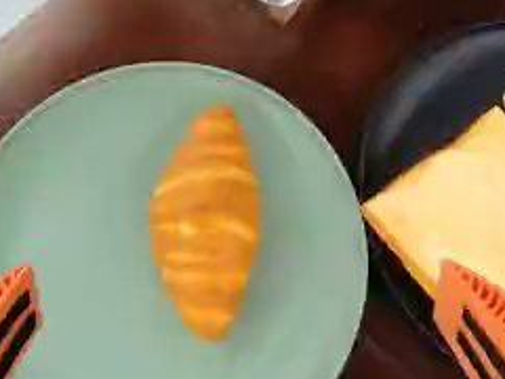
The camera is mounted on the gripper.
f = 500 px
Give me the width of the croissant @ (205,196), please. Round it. 0.06 meters
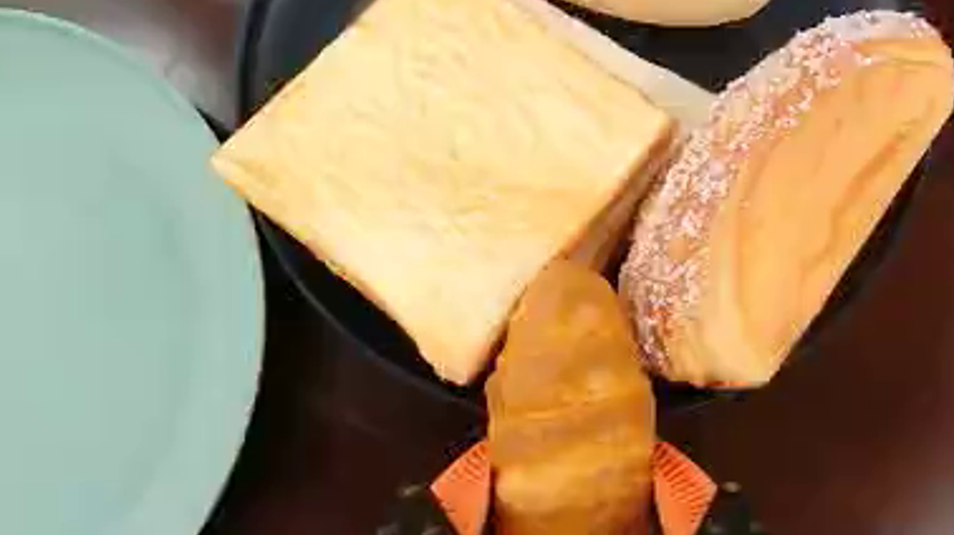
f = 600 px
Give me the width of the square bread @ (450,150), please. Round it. 0.11 meters
